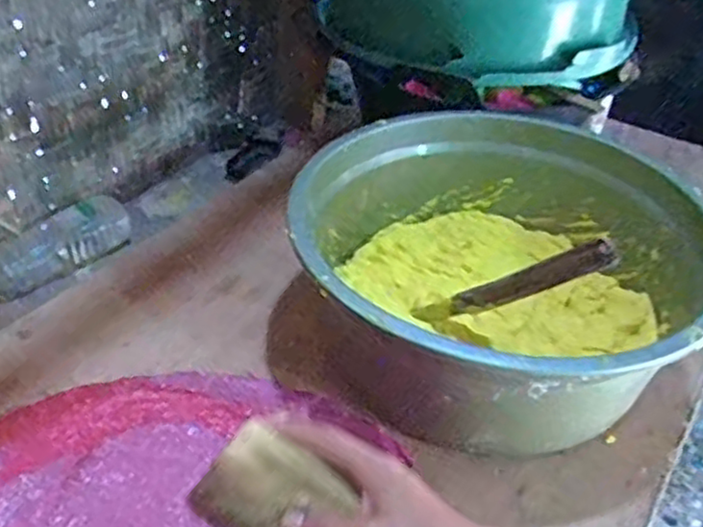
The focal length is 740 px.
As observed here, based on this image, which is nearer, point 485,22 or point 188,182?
point 485,22

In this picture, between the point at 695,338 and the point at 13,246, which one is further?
the point at 13,246

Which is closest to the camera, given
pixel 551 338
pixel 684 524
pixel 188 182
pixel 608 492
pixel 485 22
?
pixel 608 492

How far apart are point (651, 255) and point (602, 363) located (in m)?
0.31

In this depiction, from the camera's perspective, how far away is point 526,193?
92.7 centimetres

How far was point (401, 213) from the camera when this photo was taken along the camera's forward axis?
3.016 ft

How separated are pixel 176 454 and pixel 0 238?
0.48 metres

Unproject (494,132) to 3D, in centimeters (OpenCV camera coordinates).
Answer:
(17.4, -16.0, 90.2)

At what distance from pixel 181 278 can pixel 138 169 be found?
0.30 metres

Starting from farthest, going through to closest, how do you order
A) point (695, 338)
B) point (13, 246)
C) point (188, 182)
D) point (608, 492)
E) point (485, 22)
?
point (188, 182) → point (13, 246) → point (485, 22) → point (608, 492) → point (695, 338)

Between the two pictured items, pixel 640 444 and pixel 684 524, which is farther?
pixel 684 524

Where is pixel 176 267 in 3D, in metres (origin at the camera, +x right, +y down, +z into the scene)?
(-0.218, 0.005, 0.915)

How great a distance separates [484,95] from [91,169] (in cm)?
55.7

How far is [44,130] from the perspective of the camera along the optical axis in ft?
3.15

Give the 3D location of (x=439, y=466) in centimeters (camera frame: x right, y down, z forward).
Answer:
(8.1, 18.8, 68.4)

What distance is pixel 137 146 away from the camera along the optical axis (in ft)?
3.64

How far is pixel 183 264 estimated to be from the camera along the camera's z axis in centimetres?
92.2

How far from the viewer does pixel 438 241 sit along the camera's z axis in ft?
2.90

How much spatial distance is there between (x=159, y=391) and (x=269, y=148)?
2.114ft

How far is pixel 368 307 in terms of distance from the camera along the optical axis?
61.0 cm

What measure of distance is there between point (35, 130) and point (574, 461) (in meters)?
0.76

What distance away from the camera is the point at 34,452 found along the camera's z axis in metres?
0.63

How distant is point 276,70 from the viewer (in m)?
1.25
